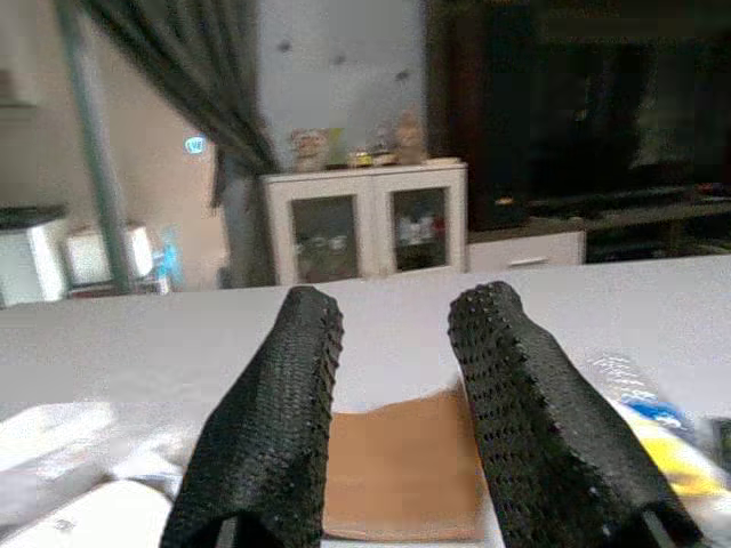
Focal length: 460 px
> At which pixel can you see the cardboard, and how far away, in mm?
<395, 480>, 336 millimetres
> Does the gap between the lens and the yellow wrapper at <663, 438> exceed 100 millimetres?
yes
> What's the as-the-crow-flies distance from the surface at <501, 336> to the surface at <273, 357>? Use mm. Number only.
39
